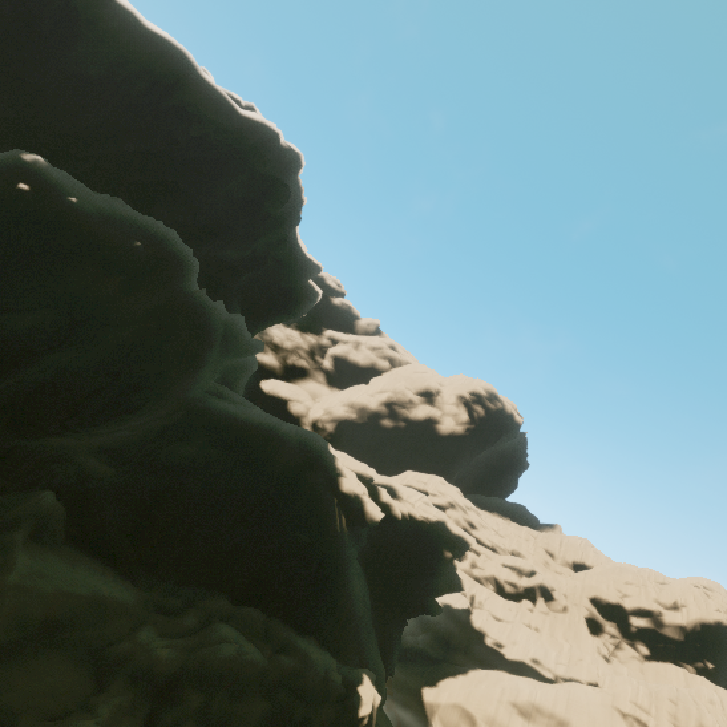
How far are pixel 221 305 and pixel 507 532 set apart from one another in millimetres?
58908

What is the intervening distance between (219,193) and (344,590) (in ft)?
109

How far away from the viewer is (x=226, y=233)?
40.2 meters

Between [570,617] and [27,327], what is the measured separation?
5615 centimetres

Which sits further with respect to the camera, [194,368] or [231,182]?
[231,182]

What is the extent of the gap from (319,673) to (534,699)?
27.7 meters

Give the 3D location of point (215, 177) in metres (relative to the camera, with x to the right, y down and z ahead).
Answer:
(-12.92, -16.31, 35.77)

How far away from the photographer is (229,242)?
136ft

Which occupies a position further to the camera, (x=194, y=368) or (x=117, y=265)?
(x=194, y=368)

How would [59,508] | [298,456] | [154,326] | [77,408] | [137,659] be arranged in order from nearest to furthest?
[137,659], [59,508], [77,408], [154,326], [298,456]

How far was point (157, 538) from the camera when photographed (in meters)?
20.0

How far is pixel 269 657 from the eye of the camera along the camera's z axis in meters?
18.7

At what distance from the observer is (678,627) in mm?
48765

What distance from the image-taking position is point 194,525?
68.6 ft

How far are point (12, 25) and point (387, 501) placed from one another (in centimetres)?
4273

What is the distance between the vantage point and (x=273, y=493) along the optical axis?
24.3 meters

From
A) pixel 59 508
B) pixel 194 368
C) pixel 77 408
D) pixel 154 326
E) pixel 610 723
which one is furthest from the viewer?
pixel 610 723

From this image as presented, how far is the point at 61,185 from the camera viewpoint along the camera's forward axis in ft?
54.9

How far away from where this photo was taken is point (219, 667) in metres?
16.1

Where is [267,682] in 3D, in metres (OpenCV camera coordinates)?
(-3.80, 12.43, 17.38)

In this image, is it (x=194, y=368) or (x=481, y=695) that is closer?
(x=194, y=368)

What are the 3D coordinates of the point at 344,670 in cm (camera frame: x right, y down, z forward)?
(-96, 1474, 2149)

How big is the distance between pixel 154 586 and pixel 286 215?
38800 mm
